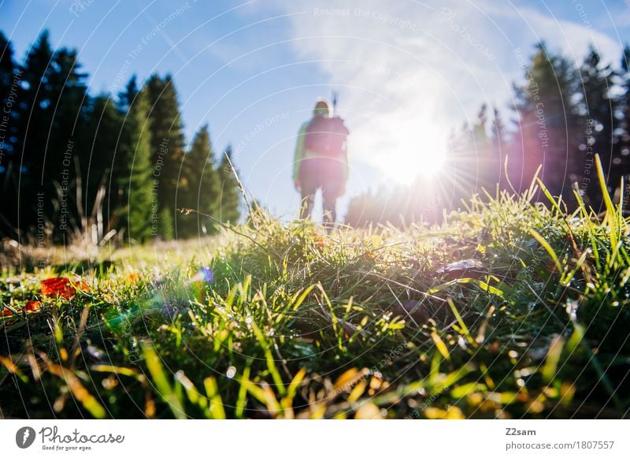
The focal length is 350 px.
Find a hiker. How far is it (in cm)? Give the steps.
Pixel: (321, 161)
Opposite edges: (323, 101), (329, 229)
Apparent size = √((329 - 323)² + (229 - 101)²) = 128 px
True size ≈ 169.3 cm
Distance = focal length · true size / apparent size = 350 · 169.3 / 128 = 462.9 cm
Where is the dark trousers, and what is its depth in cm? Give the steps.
Pixel: (323, 181)
Opposite edges: (321, 158), (324, 223)
Apparent size = √((324 - 321)² + (223 - 158)²) = 65 px
True size ≈ 86.1 cm
Distance = focal length · true size / apparent size = 350 · 86.1 / 65 = 463.6 cm
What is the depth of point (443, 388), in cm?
159.7
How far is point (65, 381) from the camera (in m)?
1.671
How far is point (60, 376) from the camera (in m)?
1.691
